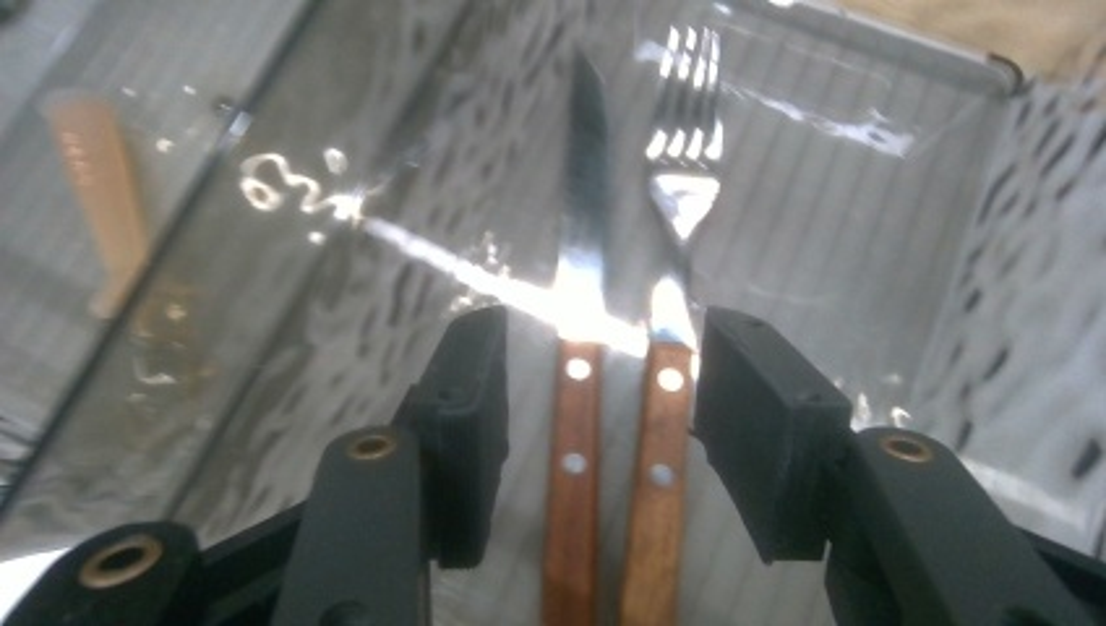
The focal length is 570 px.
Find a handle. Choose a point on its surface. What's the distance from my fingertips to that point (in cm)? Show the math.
Where the fingertips would meet: pixel (597, 346), depth ~ 11.2 cm
Handle: pixel (650, 577), depth ~ 16.1 cm
Forward = object depth - fingertip depth = 16.1 - 11.2 = 4.9 cm
Right of the fingertips ~ 1.9 cm
Down from the fingertips ~ 6.9 cm
Total distance = sqrt(forward**2 + right**2 + down**2) = sqrt(4.9**2 + 1.9**2 + 6.9**2) = 8.7 cm
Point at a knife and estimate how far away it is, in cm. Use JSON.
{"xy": [569, 564], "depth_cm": 15.8}
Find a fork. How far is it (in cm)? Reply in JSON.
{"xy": [684, 142], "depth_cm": 19.6}
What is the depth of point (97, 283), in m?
0.196
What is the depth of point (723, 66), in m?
0.202
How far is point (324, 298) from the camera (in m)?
0.157
